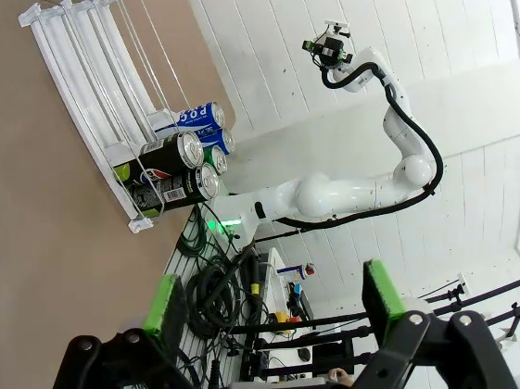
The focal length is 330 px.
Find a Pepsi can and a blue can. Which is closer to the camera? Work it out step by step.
Pepsi can: pixel (164, 157), depth ≈ 44.0 cm
Blue can: pixel (205, 119), depth ≈ 58.1 cm
Comparison: 44.0 < 58.1
Closer: Pepsi can
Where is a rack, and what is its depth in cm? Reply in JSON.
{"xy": [104, 93], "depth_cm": 48.7}
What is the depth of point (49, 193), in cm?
34.8
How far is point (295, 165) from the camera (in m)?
2.20
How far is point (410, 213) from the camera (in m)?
2.33
